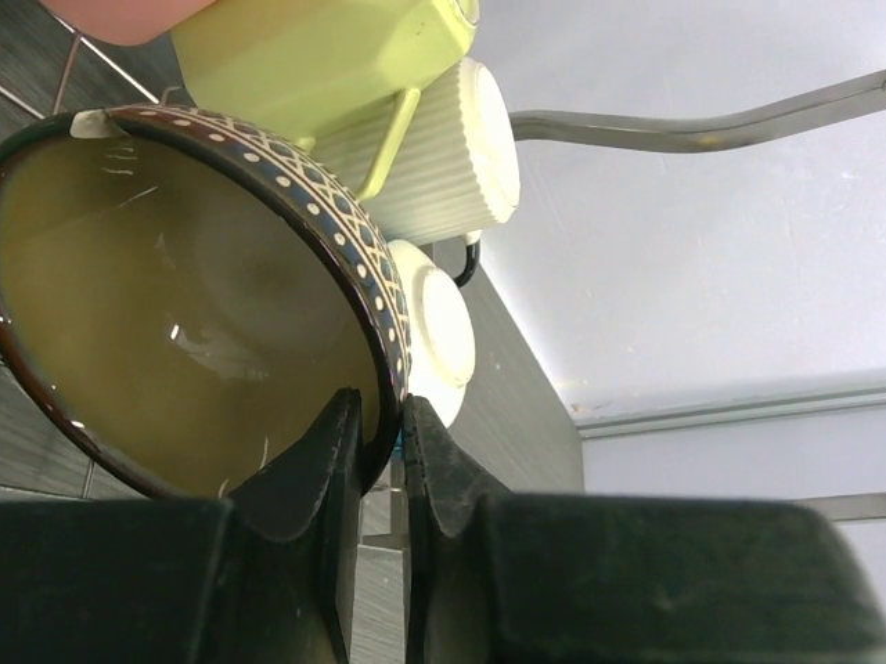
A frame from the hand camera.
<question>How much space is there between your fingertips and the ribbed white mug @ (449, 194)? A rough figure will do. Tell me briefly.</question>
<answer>approx 16 cm</answer>
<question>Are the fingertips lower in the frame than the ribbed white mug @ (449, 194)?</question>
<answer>yes</answer>
